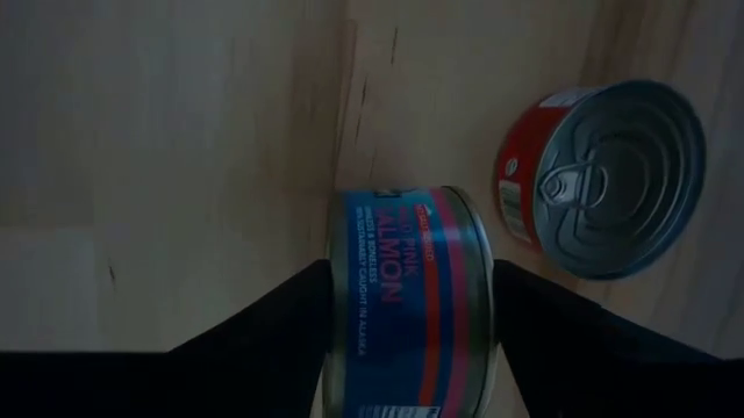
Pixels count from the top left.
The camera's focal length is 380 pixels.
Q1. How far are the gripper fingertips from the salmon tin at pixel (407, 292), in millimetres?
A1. 12 millimetres.

